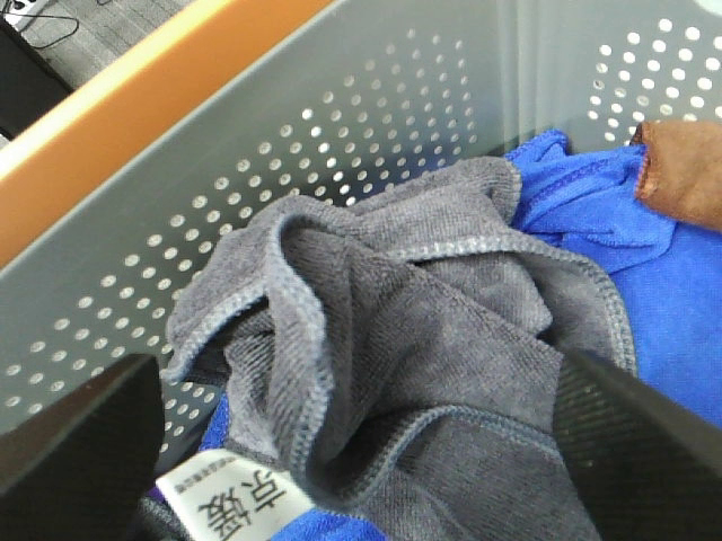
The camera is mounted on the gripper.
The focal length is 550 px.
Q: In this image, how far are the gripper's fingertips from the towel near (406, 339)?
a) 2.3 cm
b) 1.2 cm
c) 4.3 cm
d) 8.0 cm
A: c
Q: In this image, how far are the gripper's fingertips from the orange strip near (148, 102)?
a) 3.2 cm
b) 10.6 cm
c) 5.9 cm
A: b
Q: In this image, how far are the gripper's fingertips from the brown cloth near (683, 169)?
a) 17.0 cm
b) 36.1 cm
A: a
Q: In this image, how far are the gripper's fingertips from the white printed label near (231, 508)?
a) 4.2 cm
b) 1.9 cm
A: a
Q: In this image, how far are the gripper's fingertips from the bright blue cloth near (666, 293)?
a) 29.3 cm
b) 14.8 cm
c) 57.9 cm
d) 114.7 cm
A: b
